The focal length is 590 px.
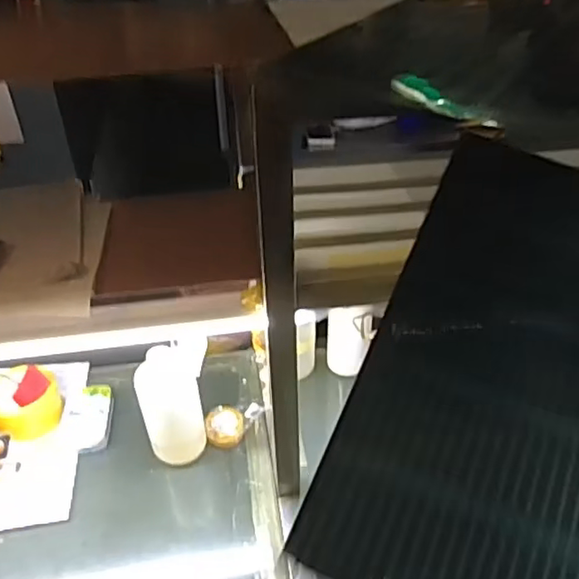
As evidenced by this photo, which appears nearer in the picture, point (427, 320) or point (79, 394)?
point (427, 320)

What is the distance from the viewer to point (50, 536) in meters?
0.718

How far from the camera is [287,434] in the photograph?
65.0 cm

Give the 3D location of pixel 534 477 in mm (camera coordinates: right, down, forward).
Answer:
(196, 151, 454)

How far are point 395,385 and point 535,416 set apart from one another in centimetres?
12.1

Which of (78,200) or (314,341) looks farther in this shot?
(314,341)

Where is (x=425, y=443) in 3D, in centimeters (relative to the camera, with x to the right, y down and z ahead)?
(11.1, 12.7, 46.6)

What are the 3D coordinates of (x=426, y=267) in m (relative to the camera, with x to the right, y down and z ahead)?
(0.127, -0.017, 0.550)

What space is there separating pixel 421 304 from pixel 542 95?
1554mm

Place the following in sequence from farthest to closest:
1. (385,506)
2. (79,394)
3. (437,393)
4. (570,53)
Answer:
(570,53), (79,394), (437,393), (385,506)

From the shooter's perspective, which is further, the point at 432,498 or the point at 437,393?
the point at 437,393

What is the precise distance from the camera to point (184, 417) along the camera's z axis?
0.751 meters

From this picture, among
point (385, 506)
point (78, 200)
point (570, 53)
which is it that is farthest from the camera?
point (570, 53)

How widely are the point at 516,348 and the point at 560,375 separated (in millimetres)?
43

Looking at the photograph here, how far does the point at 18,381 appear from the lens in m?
0.858

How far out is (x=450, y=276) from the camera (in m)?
0.547

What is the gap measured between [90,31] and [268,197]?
2346 millimetres

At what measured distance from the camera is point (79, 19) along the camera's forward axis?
2.406m

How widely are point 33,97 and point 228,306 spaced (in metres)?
1.196

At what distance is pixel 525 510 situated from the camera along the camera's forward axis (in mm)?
441

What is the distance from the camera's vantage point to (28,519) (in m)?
0.744

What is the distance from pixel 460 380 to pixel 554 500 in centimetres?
11.9

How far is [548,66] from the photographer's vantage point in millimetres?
1770
